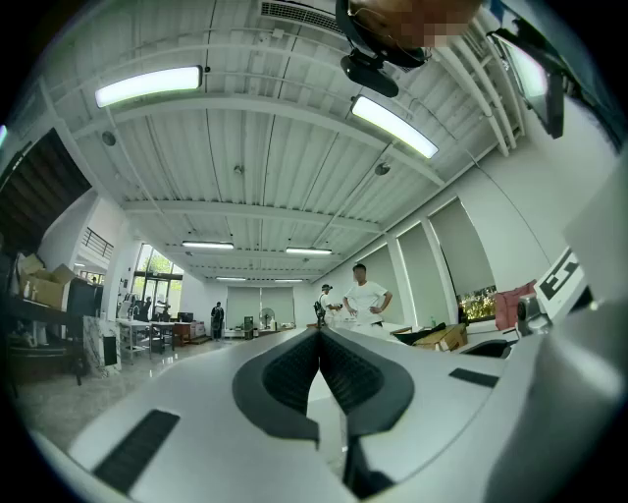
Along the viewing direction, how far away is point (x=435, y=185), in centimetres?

The depth is 205.4 centimetres.

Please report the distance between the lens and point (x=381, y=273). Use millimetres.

The depth is 3726 millimetres.

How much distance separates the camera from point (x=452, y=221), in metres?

About 2.074 metres.

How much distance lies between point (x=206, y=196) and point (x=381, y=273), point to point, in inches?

Around 164.9 inches.

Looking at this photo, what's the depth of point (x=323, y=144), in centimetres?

Maybe 156.0 centimetres.

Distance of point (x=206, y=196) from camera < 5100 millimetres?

Yes

